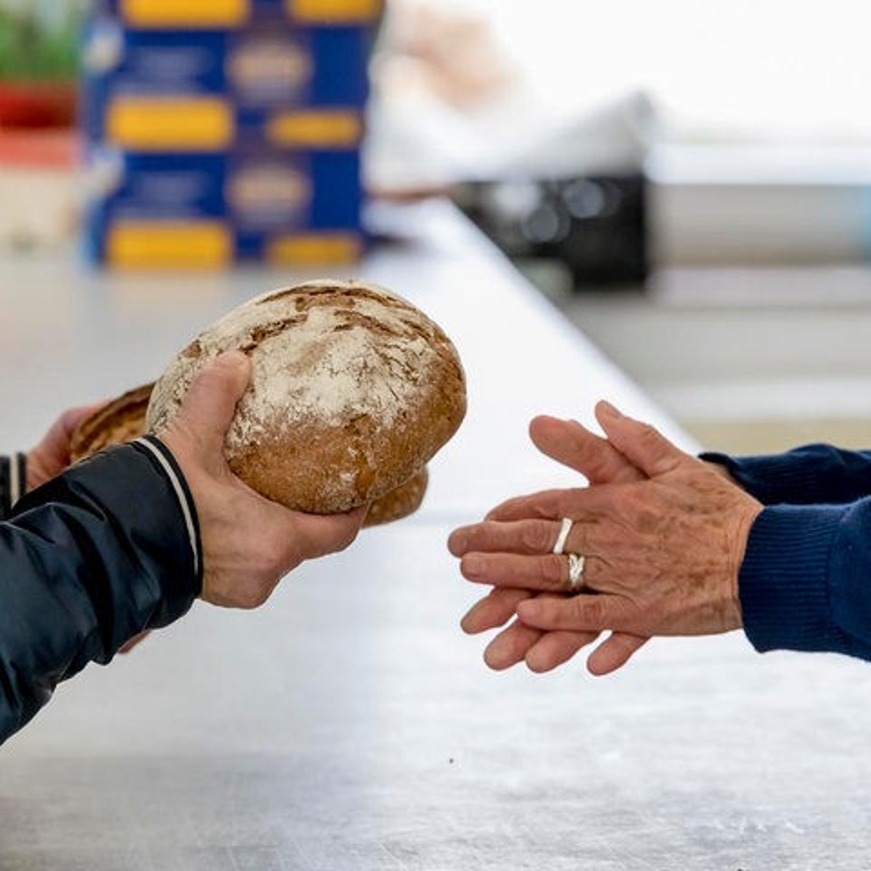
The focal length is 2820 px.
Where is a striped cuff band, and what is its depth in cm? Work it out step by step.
Position in the image: (180, 492)
Endpoints: (151, 436), (198, 576)
Size in pixels = sqrt((198 - 151)^2 + (576 - 436)^2) = 148 px
Physical size: about 10.0 cm
Distance = focal length * physical size / size in pixels = 2820 * 10.0 / 148 = 190.5 cm
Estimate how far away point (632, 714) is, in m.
2.251
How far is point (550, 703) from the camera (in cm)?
228.5
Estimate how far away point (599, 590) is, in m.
2.284
